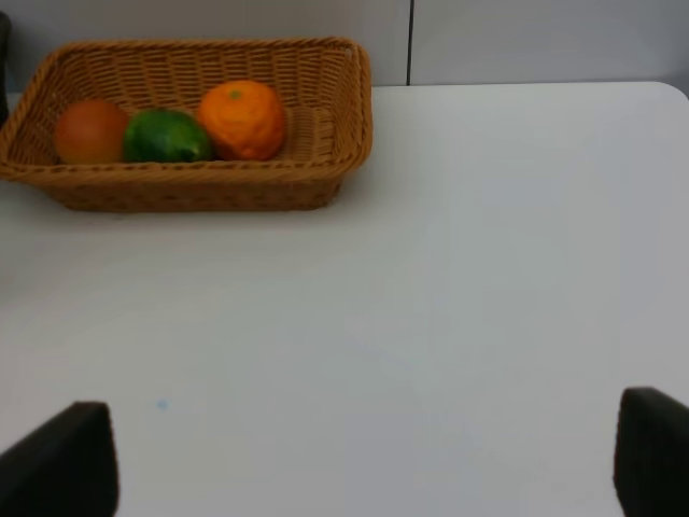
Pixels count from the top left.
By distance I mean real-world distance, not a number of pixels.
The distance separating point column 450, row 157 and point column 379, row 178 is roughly 0.072 meters.
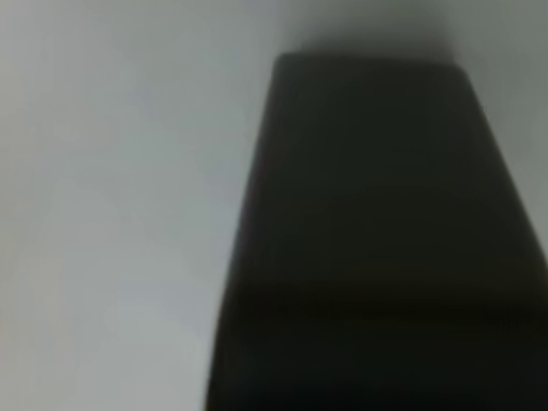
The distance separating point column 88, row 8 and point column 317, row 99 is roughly 0.053 meters.
